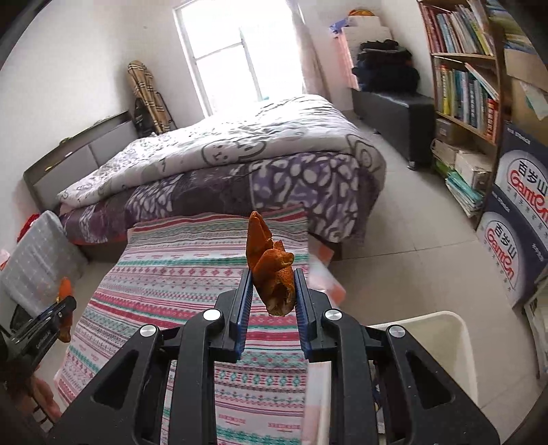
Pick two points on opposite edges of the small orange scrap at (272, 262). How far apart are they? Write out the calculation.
Real size ~ 2.6 cm
Edge pixels: (248, 264), (292, 262)
Size in pixels = sqrt((292 - 248)**2 + (264 - 262)**2) = 44 px
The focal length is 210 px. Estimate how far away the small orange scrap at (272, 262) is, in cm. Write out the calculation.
Depth = focal length * real size / size in pixels = 210 * 2.6 / 44 = 12.4 cm
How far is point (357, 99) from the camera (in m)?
1.72
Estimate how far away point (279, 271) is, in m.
0.12
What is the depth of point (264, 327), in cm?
29.4
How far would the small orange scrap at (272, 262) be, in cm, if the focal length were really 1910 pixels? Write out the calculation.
Depth = focal length * real size / size in pixels = 1910 * 2.6 / 44 = 112.9 cm
